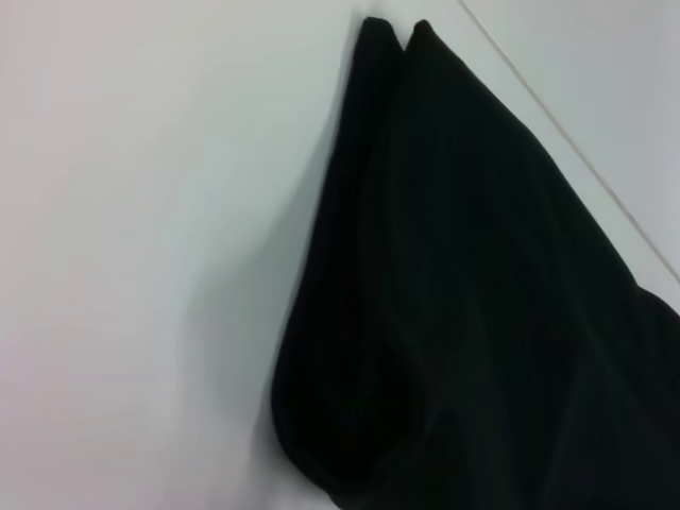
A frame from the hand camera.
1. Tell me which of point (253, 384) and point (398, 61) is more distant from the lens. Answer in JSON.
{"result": "point (398, 61)"}
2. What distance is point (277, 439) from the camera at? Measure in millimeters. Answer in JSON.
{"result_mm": 197}
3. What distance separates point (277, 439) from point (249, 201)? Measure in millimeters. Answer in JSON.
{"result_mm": 74}
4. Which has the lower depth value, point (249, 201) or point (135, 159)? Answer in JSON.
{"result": "point (135, 159)"}
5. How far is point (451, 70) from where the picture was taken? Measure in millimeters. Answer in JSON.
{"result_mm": 286}
